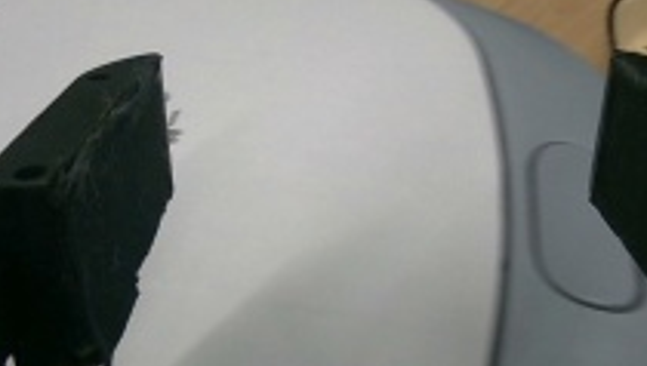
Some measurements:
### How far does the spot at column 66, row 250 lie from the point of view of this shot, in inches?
3.0 inches

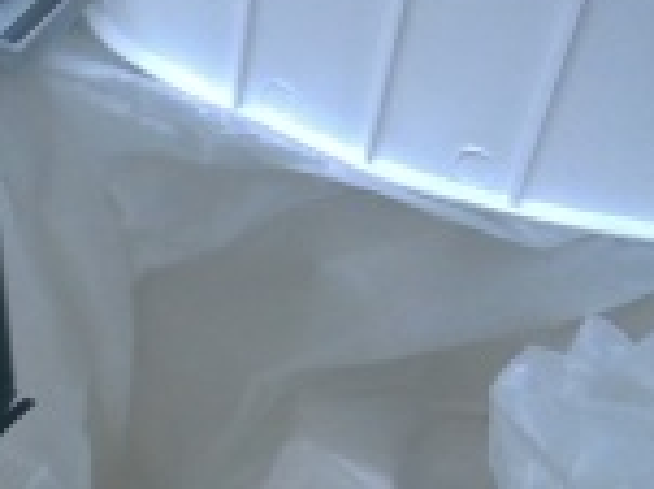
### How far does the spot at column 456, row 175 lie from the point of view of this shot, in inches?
8.1 inches

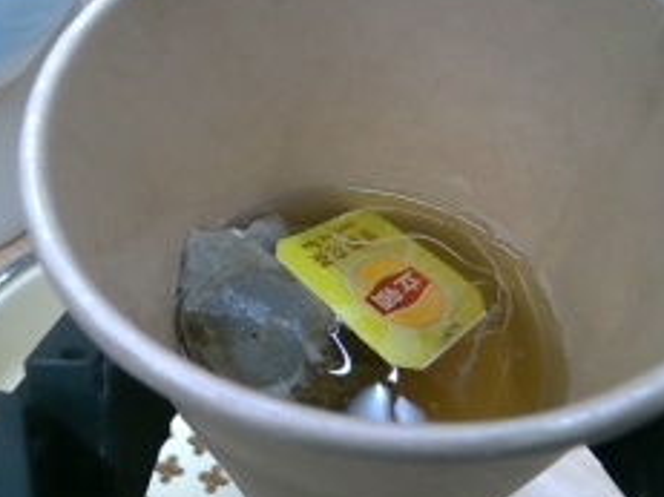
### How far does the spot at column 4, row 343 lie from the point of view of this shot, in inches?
11.9 inches

